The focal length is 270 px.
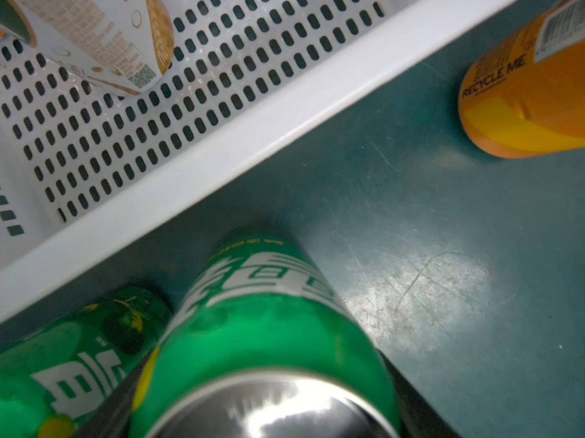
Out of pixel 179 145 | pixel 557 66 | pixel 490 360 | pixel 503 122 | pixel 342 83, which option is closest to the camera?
pixel 342 83

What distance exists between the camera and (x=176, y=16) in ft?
0.531

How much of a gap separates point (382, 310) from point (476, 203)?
0.288 feet

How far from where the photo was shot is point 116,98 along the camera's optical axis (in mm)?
165

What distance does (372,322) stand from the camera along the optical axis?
186 millimetres

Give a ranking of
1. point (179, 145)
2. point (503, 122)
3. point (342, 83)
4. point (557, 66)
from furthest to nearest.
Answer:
1. point (179, 145)
2. point (503, 122)
3. point (557, 66)
4. point (342, 83)

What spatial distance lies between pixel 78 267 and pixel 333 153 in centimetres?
14.7

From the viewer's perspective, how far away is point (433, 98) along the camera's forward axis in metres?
0.177

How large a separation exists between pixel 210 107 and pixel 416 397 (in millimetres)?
169

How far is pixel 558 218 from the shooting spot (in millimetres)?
186

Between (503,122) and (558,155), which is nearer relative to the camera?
(503,122)

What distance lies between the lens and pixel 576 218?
187 mm

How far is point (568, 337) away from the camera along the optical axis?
19.2 centimetres

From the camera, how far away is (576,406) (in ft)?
0.643

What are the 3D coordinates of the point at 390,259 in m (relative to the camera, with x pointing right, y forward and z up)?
(0.063, 0.183, -0.025)

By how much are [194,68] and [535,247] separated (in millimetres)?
244

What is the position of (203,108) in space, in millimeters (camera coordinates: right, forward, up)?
(-59, 166, 68)

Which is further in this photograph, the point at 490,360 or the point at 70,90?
the point at 490,360

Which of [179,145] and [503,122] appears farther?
[179,145]

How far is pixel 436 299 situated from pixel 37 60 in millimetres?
308

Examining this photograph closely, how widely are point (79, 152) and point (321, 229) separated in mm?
170

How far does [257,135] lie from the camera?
74 mm

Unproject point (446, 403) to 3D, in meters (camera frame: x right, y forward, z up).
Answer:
(0.101, 0.192, -0.115)
